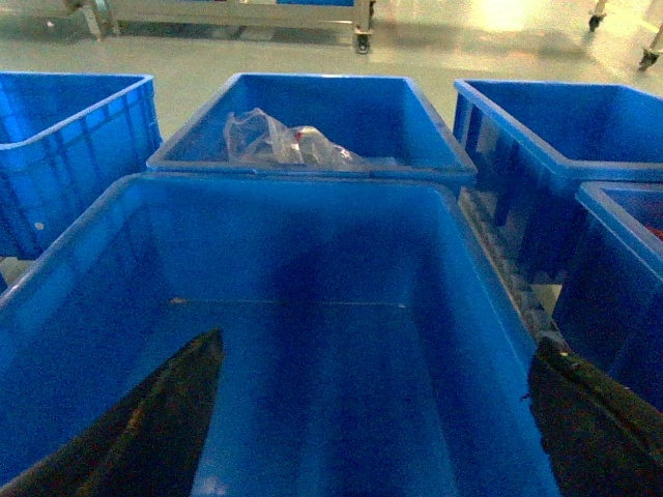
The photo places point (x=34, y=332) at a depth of 27 cm.
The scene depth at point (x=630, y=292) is 36 cm.
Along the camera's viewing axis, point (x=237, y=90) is 77 cm out.
